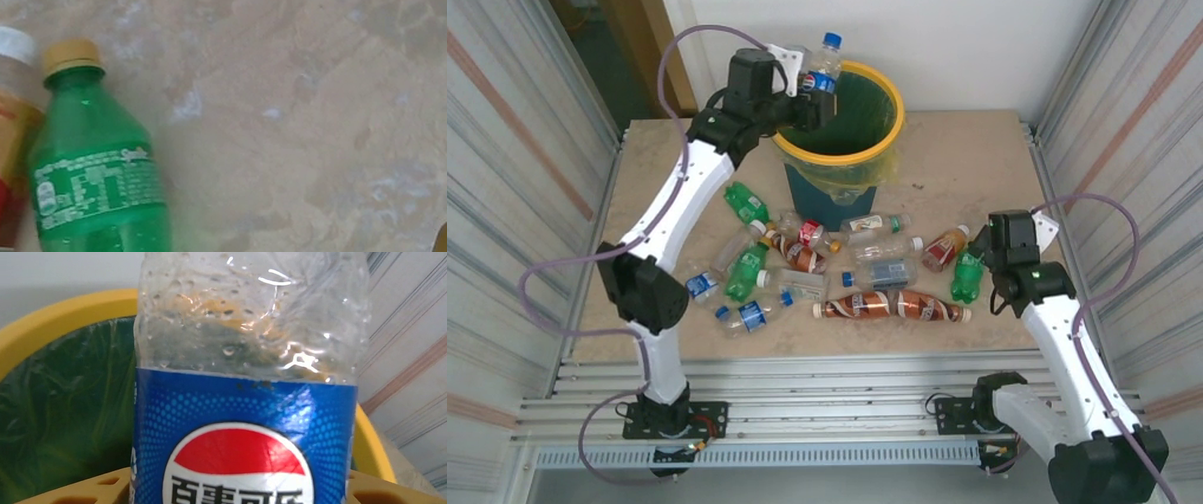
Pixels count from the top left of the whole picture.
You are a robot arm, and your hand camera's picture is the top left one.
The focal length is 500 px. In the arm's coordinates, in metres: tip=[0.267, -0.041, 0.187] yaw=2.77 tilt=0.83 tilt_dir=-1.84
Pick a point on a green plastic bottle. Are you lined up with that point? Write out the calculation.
Green plastic bottle: at (108, 246)
Going straight down, the gripper lands at: (222, 250)
Gap right in the image ≈ -0.045 m
Gap up in the image ≈ 0.001 m
Image right, in the arm's axes = (cos(yaw), sin(yaw)) = (cos(2.77), sin(2.77)) = (-0.932, 0.363)
Image up, in the arm's axes = (-sin(yaw), cos(yaw)) = (-0.363, -0.932)
Move = gap right * image right + gap up * image up = -0.045 * (-0.932, 0.363) + 0.001 * (-0.363, -0.932) = (0.042, -0.017) m
New position = tip + move = (0.267, -0.041) + (0.042, -0.017) = (0.309, -0.058) m
Distance to move = sqrt(0.042^2 + (-0.017)^2) = 0.045 m
Lined up (within 0.02 m)? 0.045 >= 0.02, so no
